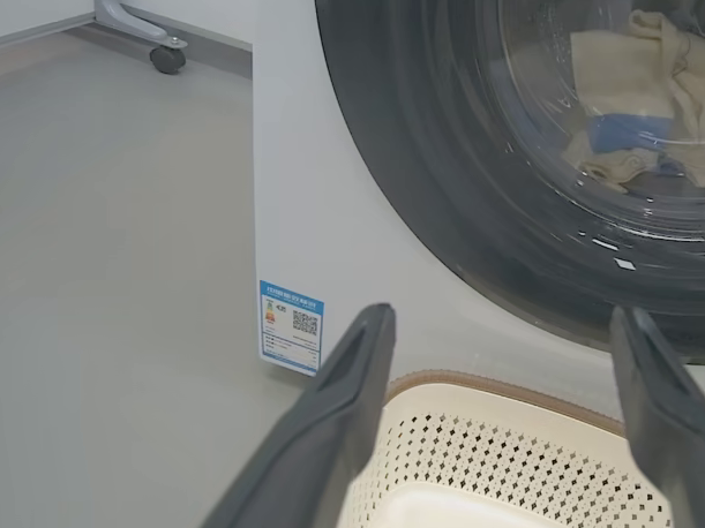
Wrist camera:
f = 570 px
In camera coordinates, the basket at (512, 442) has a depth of 50 cm.
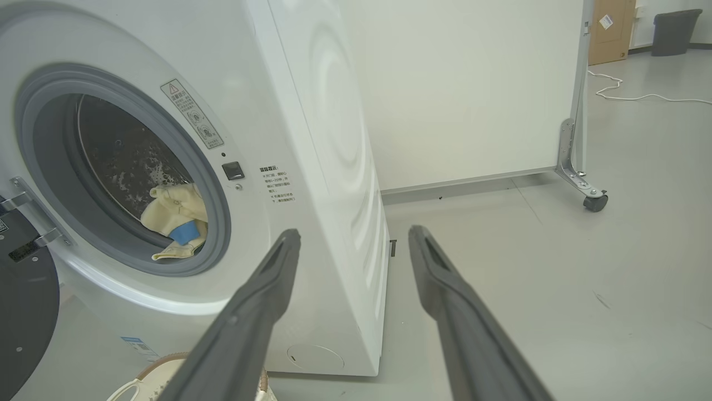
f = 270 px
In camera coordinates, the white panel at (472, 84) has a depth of 80 cm.
